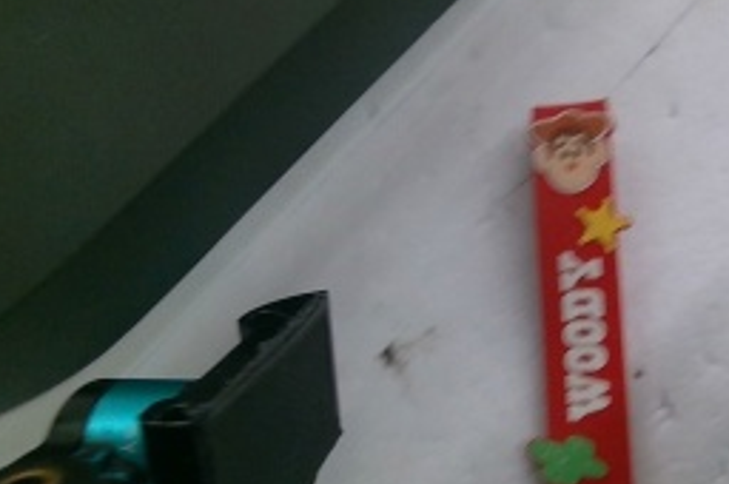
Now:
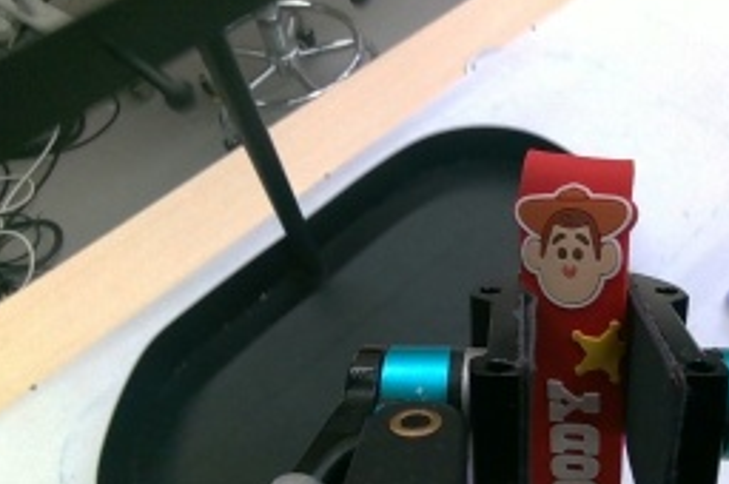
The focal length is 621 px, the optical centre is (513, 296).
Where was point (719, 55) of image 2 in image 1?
out of view
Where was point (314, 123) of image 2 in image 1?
out of view
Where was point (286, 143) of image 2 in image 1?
out of view
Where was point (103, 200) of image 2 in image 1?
out of view
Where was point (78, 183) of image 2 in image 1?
out of view
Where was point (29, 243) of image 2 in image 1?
out of view
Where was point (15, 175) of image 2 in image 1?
out of view
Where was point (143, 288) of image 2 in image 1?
out of view
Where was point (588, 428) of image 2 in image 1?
moved
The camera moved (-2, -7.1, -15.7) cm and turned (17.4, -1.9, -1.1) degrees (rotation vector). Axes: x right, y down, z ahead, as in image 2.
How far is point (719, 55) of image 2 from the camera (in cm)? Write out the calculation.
In image 1: out of view, so can't triangulate
Depth by eye ≈ 45.9 cm
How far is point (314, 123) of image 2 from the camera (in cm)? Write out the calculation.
In image 1: out of view, so can't triangulate
Depth by eye ≈ 45.5 cm
